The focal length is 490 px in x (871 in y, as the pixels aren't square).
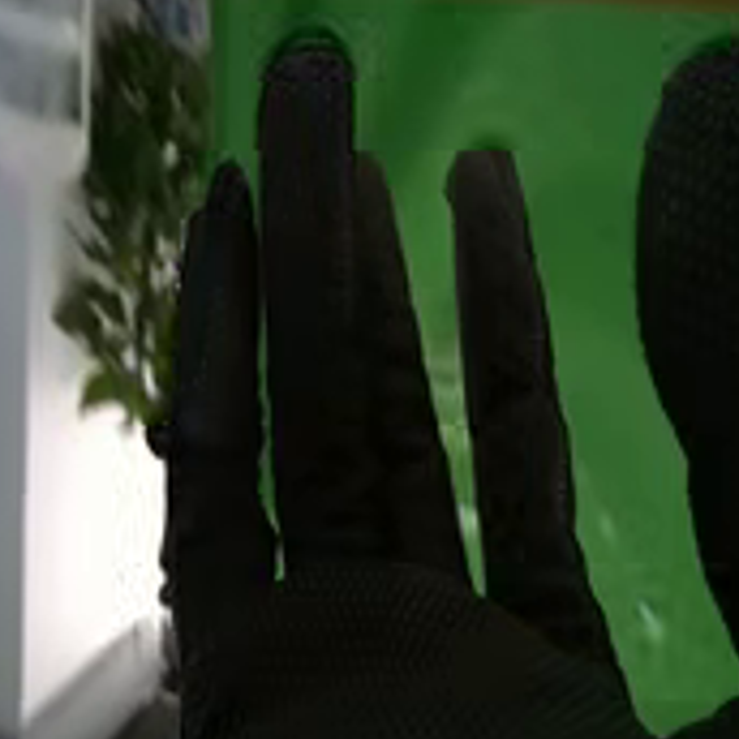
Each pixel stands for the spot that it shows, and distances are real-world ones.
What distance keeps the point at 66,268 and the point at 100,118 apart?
18.52 inches

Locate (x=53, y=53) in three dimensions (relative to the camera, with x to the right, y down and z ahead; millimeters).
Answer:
(-1429, -806, 2233)

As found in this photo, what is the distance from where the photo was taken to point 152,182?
256.0 cm

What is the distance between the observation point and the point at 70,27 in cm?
218.1

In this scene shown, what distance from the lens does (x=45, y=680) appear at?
9.172ft

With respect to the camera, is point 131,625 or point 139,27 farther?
point 131,625

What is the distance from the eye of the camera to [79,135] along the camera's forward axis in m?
2.305

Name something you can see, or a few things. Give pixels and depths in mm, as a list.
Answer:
- leafy plant [131,199]: 2522 mm

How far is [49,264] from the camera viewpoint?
2460 mm

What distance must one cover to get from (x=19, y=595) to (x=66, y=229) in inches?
42.90

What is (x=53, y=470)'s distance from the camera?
265.6 cm

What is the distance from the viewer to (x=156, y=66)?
2.589 meters

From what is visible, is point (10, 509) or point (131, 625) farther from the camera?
point (131, 625)

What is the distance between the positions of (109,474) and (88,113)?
1.269 metres

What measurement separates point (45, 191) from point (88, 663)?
166.9 centimetres

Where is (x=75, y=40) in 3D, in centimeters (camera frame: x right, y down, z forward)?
(-131.0, -82.6, 219.3)

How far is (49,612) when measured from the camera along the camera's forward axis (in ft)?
9.061
